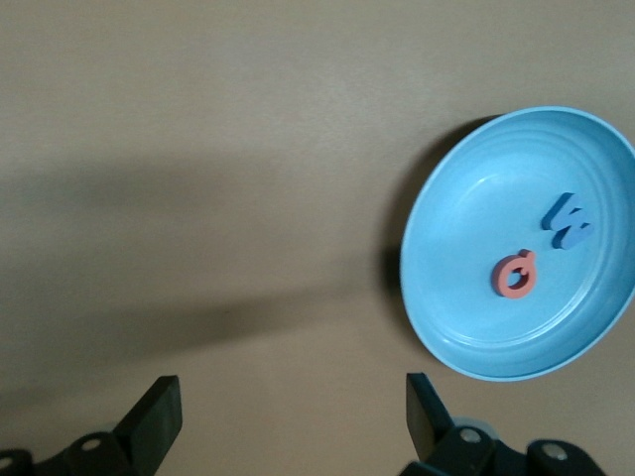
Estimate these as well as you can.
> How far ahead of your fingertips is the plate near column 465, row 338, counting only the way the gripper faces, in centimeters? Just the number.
12.7
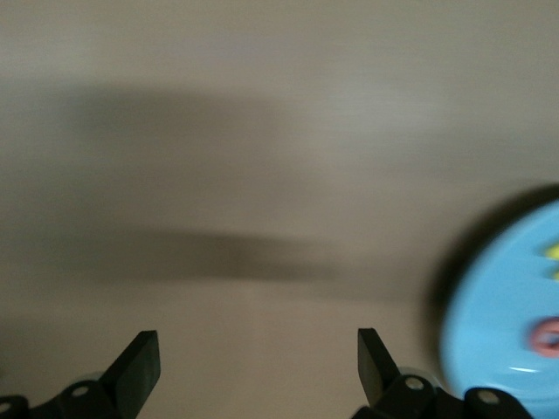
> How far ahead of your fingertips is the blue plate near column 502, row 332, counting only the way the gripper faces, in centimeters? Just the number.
9.0
